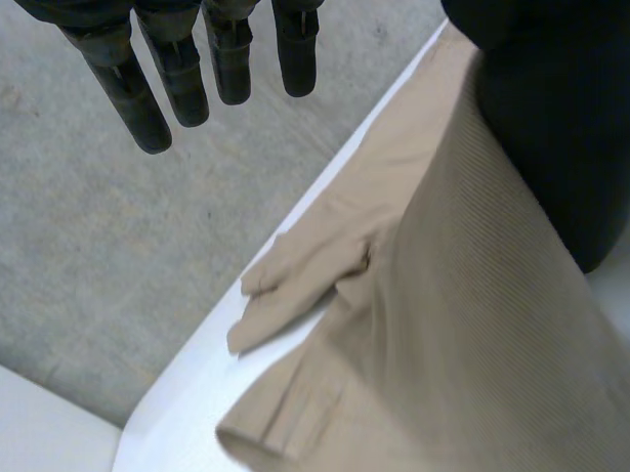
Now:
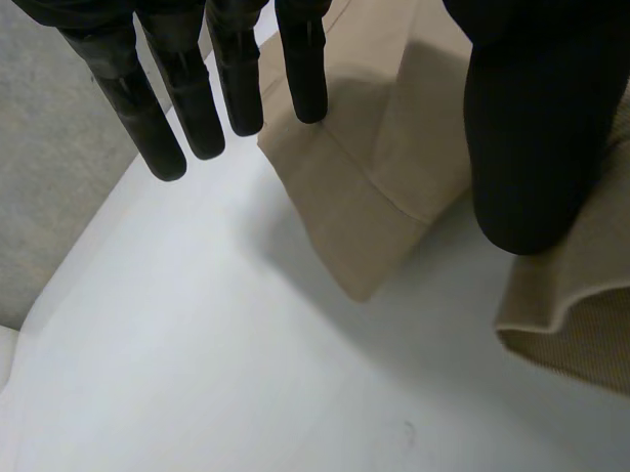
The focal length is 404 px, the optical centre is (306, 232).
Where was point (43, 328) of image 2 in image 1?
[143, 435]
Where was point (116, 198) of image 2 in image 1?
[217, 316]
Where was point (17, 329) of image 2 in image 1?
[121, 428]
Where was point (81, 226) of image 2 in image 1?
[185, 337]
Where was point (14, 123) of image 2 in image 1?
[147, 251]
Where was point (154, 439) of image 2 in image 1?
out of view
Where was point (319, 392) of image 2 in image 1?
out of view
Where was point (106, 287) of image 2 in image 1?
[201, 411]
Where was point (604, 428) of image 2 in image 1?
out of view
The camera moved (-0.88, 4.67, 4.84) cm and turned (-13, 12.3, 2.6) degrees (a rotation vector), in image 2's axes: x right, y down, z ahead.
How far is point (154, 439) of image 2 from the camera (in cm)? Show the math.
Match in image 1: out of view, so can't triangulate
Depth by eye ≈ 18.5 cm
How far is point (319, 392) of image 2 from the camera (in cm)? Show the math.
Match in image 1: out of view, so can't triangulate
Depth by eye ≈ 13.5 cm
